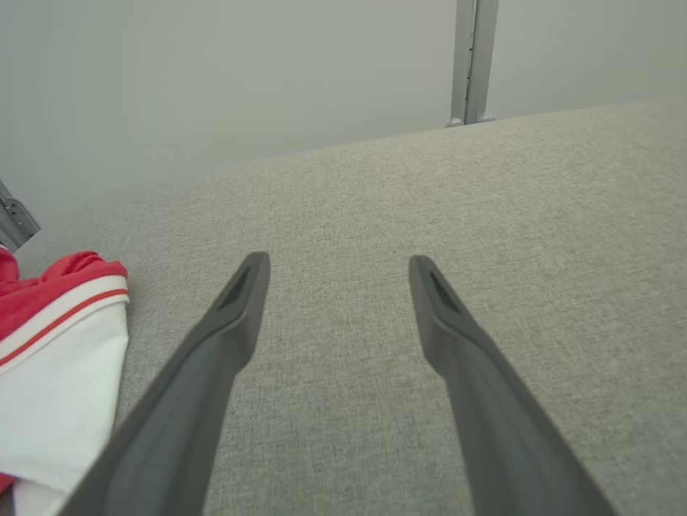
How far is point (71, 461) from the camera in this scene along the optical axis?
131 millimetres

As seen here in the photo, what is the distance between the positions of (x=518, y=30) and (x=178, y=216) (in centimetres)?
70.8

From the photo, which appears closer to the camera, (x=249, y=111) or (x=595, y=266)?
(x=595, y=266)

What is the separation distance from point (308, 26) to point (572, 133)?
485 millimetres

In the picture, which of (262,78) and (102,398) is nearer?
(102,398)

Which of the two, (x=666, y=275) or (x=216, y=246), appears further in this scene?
(x=216, y=246)

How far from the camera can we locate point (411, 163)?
1.019ft

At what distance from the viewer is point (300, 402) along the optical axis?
15.3 centimetres

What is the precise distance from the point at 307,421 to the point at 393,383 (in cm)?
4.0

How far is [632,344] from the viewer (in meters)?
0.156

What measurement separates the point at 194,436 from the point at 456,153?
313 mm

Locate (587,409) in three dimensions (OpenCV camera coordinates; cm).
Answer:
(9.5, 5.9, 13.9)

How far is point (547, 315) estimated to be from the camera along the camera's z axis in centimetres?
17.1

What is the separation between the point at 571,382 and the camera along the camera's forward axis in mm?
147

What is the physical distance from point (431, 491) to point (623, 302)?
129 millimetres

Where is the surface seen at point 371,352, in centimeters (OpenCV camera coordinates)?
(1.3, 4.4, 16.6)

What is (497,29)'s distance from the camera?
640 mm

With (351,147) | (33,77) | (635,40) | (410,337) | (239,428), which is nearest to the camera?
(239,428)

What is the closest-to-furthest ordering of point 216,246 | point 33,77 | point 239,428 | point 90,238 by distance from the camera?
point 239,428
point 216,246
point 90,238
point 33,77

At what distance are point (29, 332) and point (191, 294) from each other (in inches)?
3.21

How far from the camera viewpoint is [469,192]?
257 millimetres

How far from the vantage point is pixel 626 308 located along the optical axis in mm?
169

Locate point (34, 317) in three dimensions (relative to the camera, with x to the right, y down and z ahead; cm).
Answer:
(-16.1, 3.1, 17.1)
